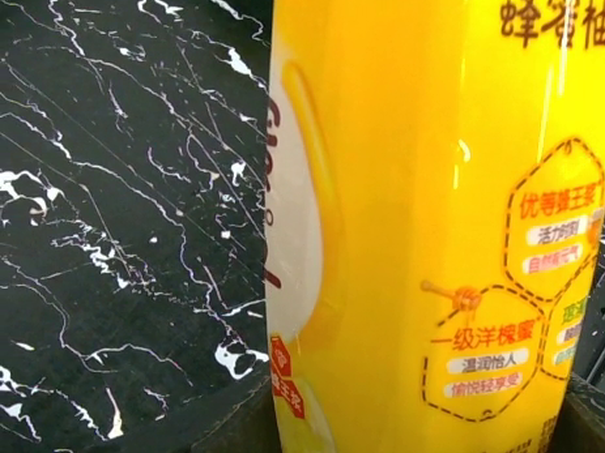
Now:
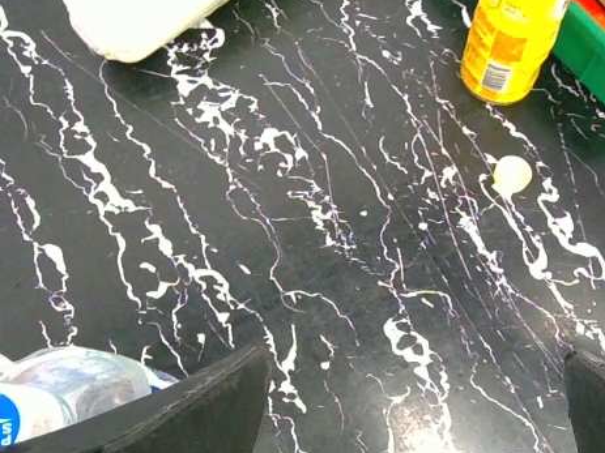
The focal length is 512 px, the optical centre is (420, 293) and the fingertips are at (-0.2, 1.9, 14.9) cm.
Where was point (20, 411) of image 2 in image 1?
out of view
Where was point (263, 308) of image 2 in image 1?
[64, 383]
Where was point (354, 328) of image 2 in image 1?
[181, 368]
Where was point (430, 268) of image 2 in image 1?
[247, 277]
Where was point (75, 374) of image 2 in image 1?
out of view
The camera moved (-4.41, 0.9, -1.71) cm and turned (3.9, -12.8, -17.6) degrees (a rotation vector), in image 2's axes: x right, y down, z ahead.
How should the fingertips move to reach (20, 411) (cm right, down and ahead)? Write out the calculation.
Match in image 1: out of view, so can't triangulate
Estimated depth: about 15.9 cm
Right of the camera: about -12.6 cm
Down from the camera: about 3.7 cm
Offset = (right, down, depth) - fingertips = (-12.6, 3.7, 15.9) - (-0.2, 1.9, 14.9) = (-12.4, 1.8, 1.0) cm
Between the fingers? no
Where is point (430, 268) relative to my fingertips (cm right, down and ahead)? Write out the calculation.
Match in image 1: (247, 277)
Lens distortion: small
With the camera's turn undone = (247, 277) rotated by (-3.9, 12.8, 17.6) degrees = (373, 279)
Parallax in x = 373 - 430 = -57 px
Pixels from centre = 373 - 420 = -47 px
Depth = (focal length * move right - pixels from centre * move ahead) / parallax = (512 * (-4.41) - (-47) * (-1.71)) / (-57) = (-2257.92 - 80.37) / (-57) = -2338.29 / (-57) = 41.0 cm
Right of the camera = (x - centre x) * depth / focal length = (430 - 420) * 41.0 / 512 = 0.8 cm
Down from the camera = (y - centre y) * depth / focal length = (268 - 293) * 41.0 / 512 = -2.0 cm
Offset = (right, down, depth) - fingertips = (0.8, -2.0, 41.0) - (-0.2, 1.9, 14.9) = (1.0, -3.9, 26.1) cm
Between the fingers? no
